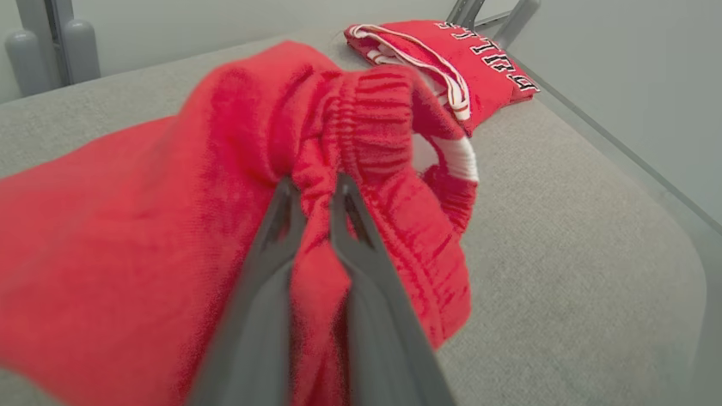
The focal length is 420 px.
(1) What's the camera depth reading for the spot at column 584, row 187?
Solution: 45.8 cm.
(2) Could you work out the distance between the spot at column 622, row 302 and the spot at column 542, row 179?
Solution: 12.8 cm.
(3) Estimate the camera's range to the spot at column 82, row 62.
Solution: 54.7 cm.
